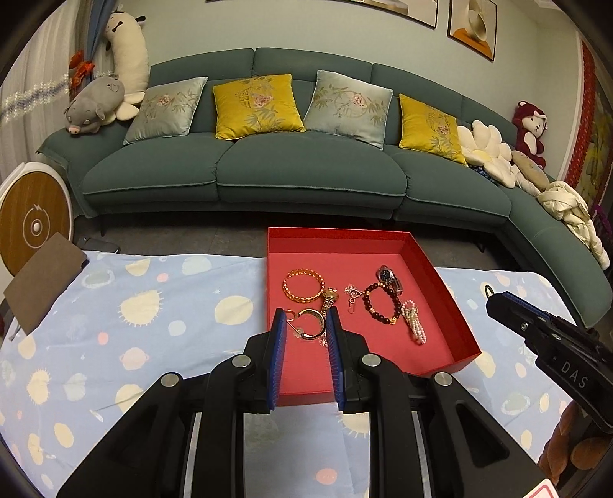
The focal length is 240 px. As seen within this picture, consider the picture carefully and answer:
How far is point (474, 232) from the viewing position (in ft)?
4.154

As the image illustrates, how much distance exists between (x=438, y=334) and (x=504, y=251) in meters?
1.491

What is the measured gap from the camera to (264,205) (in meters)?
0.852

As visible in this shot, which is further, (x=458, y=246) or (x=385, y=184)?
(x=458, y=246)

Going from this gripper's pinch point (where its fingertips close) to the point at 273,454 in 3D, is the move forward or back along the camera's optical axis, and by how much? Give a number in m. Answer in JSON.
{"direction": "forward", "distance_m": 0.034}

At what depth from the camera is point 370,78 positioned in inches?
43.68

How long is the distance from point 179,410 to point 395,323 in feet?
0.955

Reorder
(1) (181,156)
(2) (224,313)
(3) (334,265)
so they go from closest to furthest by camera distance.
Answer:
(2) (224,313) → (3) (334,265) → (1) (181,156)

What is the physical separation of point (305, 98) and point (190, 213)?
0.866 m

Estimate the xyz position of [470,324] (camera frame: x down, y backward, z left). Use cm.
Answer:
(10.4, -29.9, -25.5)

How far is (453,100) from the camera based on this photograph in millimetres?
1140

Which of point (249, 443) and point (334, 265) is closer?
point (249, 443)

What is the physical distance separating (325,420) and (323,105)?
123.0cm

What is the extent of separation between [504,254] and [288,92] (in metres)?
1.638

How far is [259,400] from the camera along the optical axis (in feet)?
0.213

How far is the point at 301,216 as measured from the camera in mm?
1196

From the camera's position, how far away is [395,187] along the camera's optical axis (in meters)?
0.826

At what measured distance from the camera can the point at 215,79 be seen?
39.88 inches

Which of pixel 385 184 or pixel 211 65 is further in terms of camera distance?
pixel 211 65

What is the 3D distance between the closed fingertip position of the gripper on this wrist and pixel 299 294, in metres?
0.190

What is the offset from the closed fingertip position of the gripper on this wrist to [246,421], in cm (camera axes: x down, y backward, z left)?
(12.5, -5.6, 6.0)

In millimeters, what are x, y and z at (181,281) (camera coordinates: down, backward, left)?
(35, -307, 181)

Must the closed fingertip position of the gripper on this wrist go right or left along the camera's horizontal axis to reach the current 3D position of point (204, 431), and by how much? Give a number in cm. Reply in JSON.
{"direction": "left", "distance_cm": 2.8}

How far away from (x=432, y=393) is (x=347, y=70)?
1538 millimetres

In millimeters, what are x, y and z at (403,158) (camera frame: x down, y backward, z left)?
(-449, -944, -430)

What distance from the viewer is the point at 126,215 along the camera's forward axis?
107.6cm

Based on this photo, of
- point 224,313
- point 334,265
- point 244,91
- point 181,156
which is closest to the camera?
point 224,313
